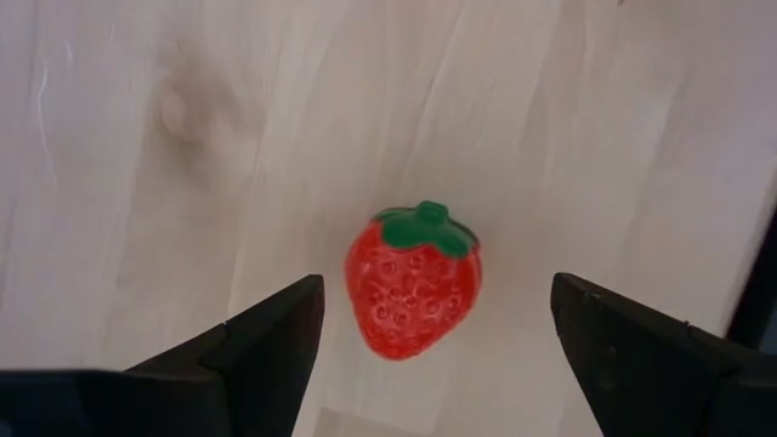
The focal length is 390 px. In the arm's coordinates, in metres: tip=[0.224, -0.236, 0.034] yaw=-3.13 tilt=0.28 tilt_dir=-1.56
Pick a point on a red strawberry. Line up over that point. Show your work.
Red strawberry: at (410, 261)
Where the gripper would land: (428, 291)
Gap right in the picture ≈ -0.005 m
Gap up in the picture ≈ 0.009 m
Picture right, in the arm's axes = (cos(yaw), sin(yaw)) = (cos(-3.13), sin(-3.13)) = (-1.000, -0.012)
Picture up, in the arm's axes = (-sin(yaw), cos(yaw)) = (0.012, -1.000)
Move = gap right · picture right + gap up · picture up = -0.005 · (-1.000, -0.012) + 0.009 · (0.012, -1.000) = (0.005, -0.009) m
New position = tip + move = (0.224, -0.236) + (0.005, -0.009) = (0.229, -0.245) m
Distance to move = √(0.005² + (-0.009)²) = 0.010 m
Lined up before the move (within 0.02 m)? 0.010 < 0.02, so yes
